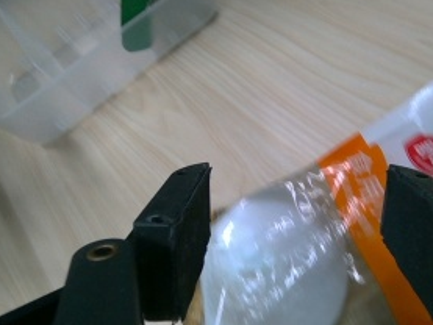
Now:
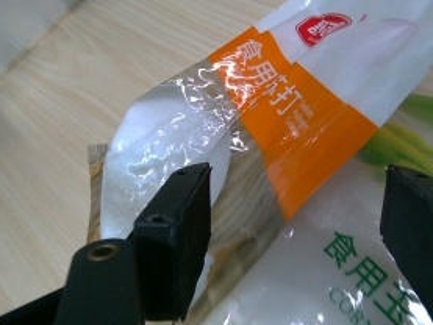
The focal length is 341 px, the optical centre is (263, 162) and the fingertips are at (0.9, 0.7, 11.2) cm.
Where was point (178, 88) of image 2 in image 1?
[289, 192]
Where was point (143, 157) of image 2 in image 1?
[251, 259]
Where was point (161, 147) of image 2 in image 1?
[269, 252]
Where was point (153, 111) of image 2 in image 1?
[263, 213]
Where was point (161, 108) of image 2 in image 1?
[270, 210]
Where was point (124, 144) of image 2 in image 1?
[232, 241]
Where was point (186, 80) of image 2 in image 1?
[297, 185]
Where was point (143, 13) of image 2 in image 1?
[233, 80]
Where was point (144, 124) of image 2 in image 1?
[253, 224]
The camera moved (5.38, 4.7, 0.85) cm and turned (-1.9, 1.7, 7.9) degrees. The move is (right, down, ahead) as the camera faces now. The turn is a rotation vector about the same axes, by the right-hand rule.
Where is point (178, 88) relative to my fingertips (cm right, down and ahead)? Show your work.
In image 1: (289, 192)
Lens distortion: small
Corrected for the turn = (289, 192) rotated by (1.9, -1.7, -7.9) degrees = (282, 177)
Disparity in x = 282 − 178 = 104 px
Pixels from centre = 282 − 263 = 19 px
Depth = (focal length × move right − pixels from centre × move ahead) / disparity = (341 × 5.38 − 19 × 0.85) / 104 = (1834.58 − 16.15) / 104 = 1818.43 / 104 = 17.5 cm
Right of the camera = (x − centre x) × depth / focal length = (178 − 263) × 17.5 / 341 = -4.4 cm
Down from the camera = (y − centre y) × depth / focal length = (88 − 162) × 17.5 / 341 = -3.8 cm
Offset = (right, down, depth) − fingertips = (-4.4, -3.8, 17.5) − (0.9, 0.7, 11.2) = (-5.3, -4.5, 6.3) cm
Between the fingers? no
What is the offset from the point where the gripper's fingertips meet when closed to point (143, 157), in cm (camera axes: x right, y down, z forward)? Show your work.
In image 1: (251, 259)
Lens distortion: small
Corrected for the turn = (251, 259) rotated by (1.9, -1.7, -7.9) degrees = (254, 248)
Disparity in x = 254 − 143 = 111 px
Pixels from centre = 254 − 263 = -9 px
Depth = (focal length × move right − pixels from centre × move ahead) / disparity = (341 × 5.38 − (-9) × 0.85) / 111 = (1834.58 − (-7.65)) / 111 = 1842.23 / 111 = 16.6 cm
Right of the camera = (x − centre x) × depth / focal length = (143 − 263) × 16.6 / 341 = -5.8 cm
Down from the camera = (y − centre y) × depth / focal length = (157 − 162) × 16.6 / 341 = -0.2 cm
Offset = (right, down, depth) − fingertips = (-5.8, -0.2, 16.6) − (0.9, 0.7, 11.2) = (-6.7, -0.9, 5.4) cm
Between the fingers? no
